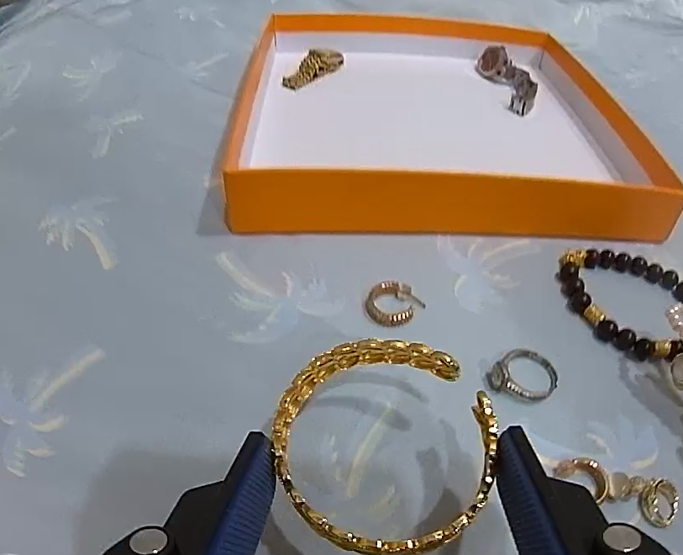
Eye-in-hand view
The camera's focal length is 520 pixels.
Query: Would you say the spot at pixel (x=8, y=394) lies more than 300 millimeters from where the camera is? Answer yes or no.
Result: No.
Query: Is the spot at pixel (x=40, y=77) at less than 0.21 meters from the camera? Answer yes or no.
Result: No.
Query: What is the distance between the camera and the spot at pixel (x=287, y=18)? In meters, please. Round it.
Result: Around 0.33 meters.
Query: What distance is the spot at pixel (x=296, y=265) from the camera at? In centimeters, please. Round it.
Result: Around 20 centimeters.
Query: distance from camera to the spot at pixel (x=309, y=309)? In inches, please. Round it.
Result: Around 7 inches.
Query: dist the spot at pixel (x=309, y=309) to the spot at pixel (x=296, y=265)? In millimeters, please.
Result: Around 24 millimeters.
